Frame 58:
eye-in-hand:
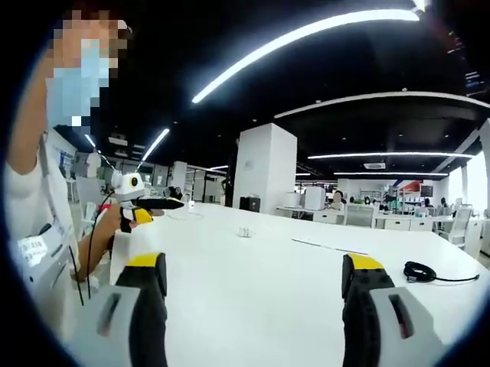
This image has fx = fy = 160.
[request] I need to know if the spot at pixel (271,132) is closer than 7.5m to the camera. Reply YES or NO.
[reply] YES.
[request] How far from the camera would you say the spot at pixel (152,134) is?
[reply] Roughly 4.34m.
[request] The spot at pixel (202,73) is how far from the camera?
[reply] Roughly 2.15m from the viewpoint.
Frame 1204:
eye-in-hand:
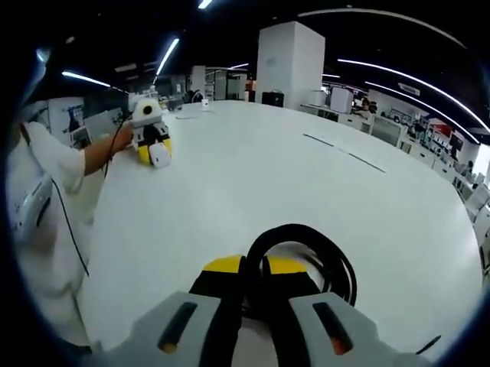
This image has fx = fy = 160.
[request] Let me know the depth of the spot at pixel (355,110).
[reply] About 2.58m.
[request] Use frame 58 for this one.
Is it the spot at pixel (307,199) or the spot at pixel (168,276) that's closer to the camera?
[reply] The spot at pixel (168,276) is nearer the lens.
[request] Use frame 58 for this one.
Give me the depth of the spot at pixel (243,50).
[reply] Roughly 1.67m.
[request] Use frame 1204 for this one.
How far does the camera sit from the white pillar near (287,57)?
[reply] 2.22m or so.
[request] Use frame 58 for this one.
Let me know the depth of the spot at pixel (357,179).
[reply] I'd estimate 5.51m.
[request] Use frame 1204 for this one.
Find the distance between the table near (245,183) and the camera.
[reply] Around 0.24m.
